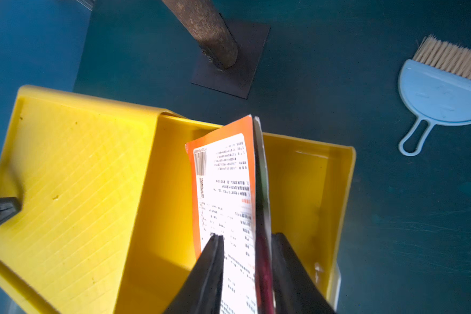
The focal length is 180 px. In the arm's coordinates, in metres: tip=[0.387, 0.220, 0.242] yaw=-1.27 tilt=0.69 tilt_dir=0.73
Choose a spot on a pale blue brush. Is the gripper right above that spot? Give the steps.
Pale blue brush: pixel (444, 94)
Going straight down, the gripper lands at: (253, 247)
Error right in the image ≈ 0.218 m
Error up in the image ≈ 0.143 m
Image right, in the arm's axes = (cos(yaw), sin(yaw)) = (cos(-1.27), sin(-1.27)) = (0.296, -0.955)
Image up, in the arm's axes = (-sin(yaw), cos(yaw)) = (0.955, 0.296)
Move = error right × image right + error up × image up = 0.218 × (0.296, -0.955) + 0.143 × (0.955, 0.296) = (0.201, -0.166) m
Target = tip + move = (0.387, 0.220) + (0.201, -0.166) = (0.588, 0.054) m
Length of the move = √(0.201² + (-0.166)²) = 0.261 m
Lined up (within 0.02 m)? 0.261 ≥ 0.02, so no
